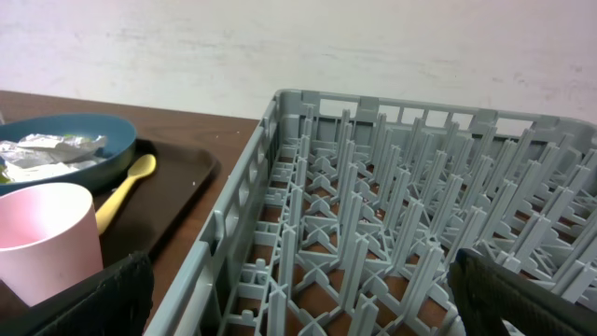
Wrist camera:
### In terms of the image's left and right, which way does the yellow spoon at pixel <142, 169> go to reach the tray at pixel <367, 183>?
right

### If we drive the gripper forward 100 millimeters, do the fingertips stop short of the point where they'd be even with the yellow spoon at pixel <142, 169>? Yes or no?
Yes.

